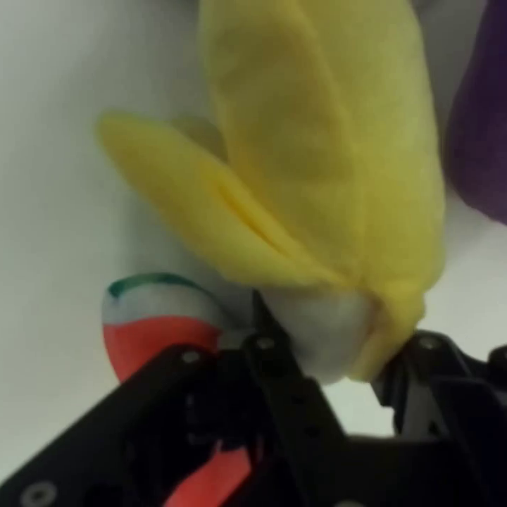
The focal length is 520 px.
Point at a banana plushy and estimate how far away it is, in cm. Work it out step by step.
Location: (293, 189)
Endpoints: (210, 262), (423, 58)
Size in the image = √((423 - 210)² + (262 - 58)²) = 295 px
Actual size ≈ 7.2 cm
Depth = focal length · actual size / size in the image = 520 · 7.2 / 295 = 12.7 cm
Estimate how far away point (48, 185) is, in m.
0.18
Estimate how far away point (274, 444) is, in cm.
8.9
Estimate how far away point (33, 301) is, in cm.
18.9
